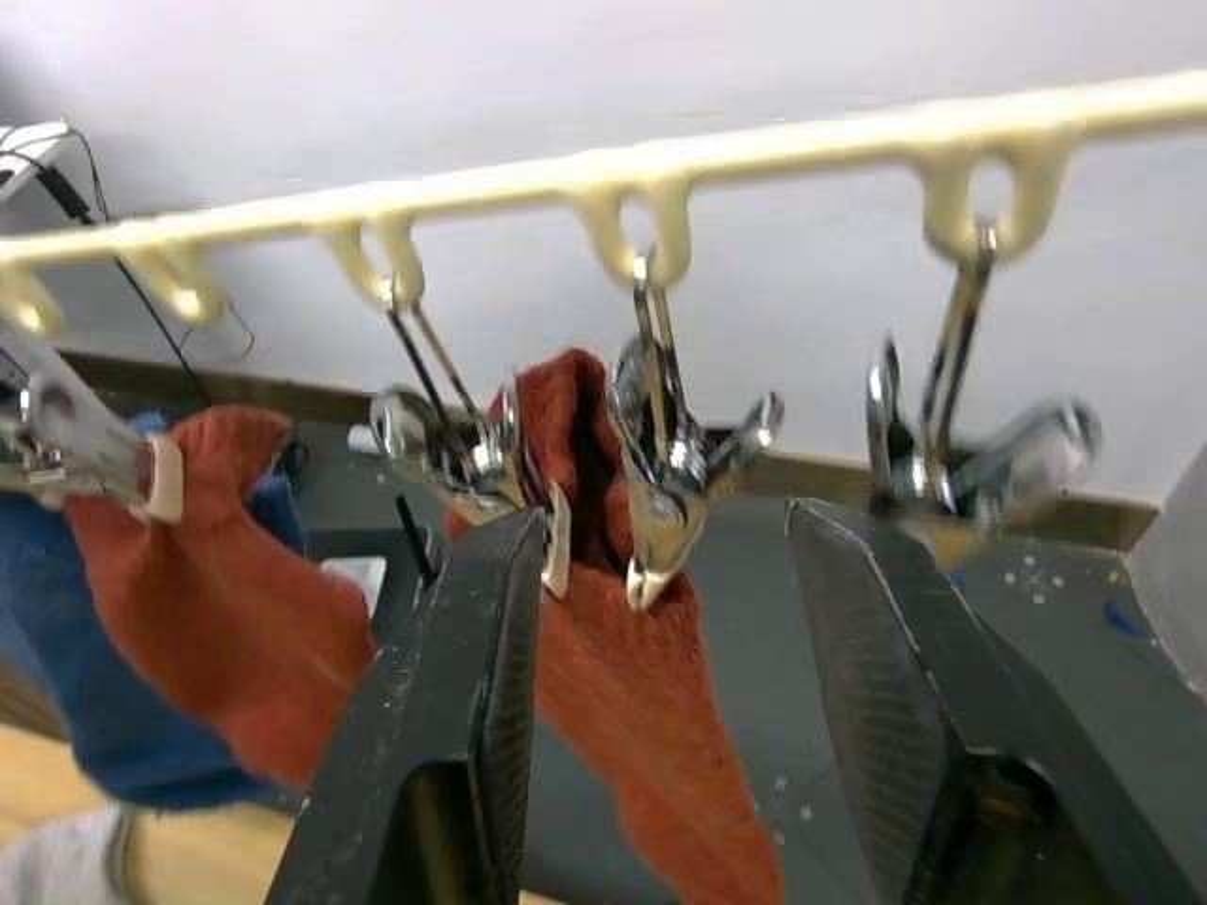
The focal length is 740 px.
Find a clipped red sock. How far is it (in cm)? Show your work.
Pixel: (253, 640)
Endpoints: (123, 653), (319, 569)
Size in the image = √((319 − 123)² + (653 − 569)²) = 213 px
Actual size ≈ 6.1 cm
Distance from the camera = focal length × actual size / size in the image = 740 × 6.1 / 213 = 21.2 cm
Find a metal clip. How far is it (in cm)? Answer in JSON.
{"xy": [676, 481], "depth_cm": 12.5}
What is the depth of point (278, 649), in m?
0.210
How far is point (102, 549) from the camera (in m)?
0.189
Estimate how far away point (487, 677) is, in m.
0.065
